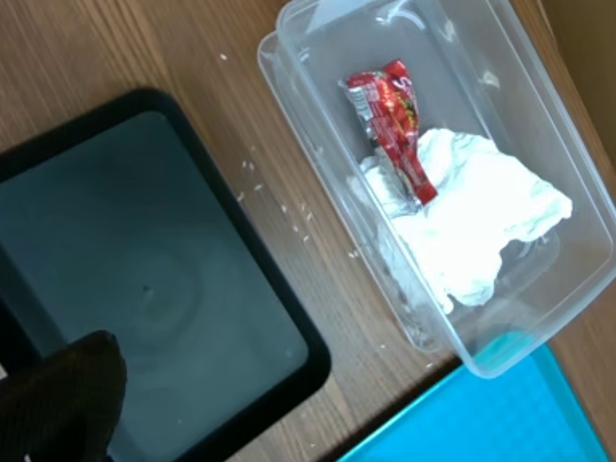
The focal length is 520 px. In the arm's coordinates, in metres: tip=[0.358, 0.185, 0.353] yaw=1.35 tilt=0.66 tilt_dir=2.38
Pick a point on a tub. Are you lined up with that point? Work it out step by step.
Tub: pixel (296, 65)
Spot straight below the gripper: (213, 258)
Offset right in the picture ≈ 0.044 m
Offset up in the picture ≈ 0.140 m
Picture right, in the arm's axes = (cos(yaw), sin(yaw)) = (cos(1.35), sin(1.35)) = (0.219, 0.976)
Picture up, in the arm's axes = (-sin(yaw), cos(yaw)) = (-0.976, 0.219)
Move = offset right × picture right + offset up × picture up = 0.044 × (0.219, 0.976) + 0.140 × (-0.976, 0.219) = (-0.127, 0.074) m
Target = tip + move = (0.358, 0.185) + (-0.127, 0.074) = (0.231, 0.259) m
Length of the move = √((-0.127)² + 0.074²) = 0.147 m
Lined up (within 0.02 m)? 0.147 ≥ 0.02, so no
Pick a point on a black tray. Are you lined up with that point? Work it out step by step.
Black tray: pixel (119, 272)
Spot straight below the gripper: (213, 258)
Offset right in the picture ≈ -0.069 m
Offset up in the picture ≈ -0.010 m
Picture right, in the arm's axes = (cos(yaw), sin(yaw)) = (cos(1.35), sin(1.35)) = (0.219, 0.976)
Picture up, in the arm's axes = (-sin(yaw), cos(yaw)) = (-0.976, 0.219)
Move = offset right × picture right + offset up × picture up = -0.069 × (0.219, 0.976) + (-0.010) × (-0.976, 0.219) = (-0.005, -0.070) m
Target = tip + move = (0.358, 0.185) + (-0.005, -0.070) = (0.353, 0.115) m
Length of the move = √((-0.005)² + (-0.070)²) = 0.070 m
Lined up (within 0.02 m)? 0.070 ≥ 0.02, so no
